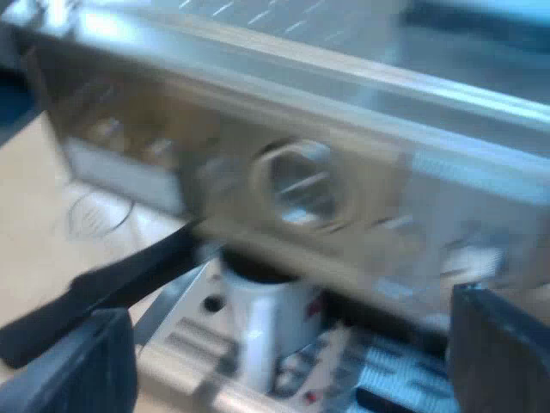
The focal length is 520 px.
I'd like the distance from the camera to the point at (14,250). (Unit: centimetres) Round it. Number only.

56

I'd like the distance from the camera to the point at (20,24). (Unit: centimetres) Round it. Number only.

23

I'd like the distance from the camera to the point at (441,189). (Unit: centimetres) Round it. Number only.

18

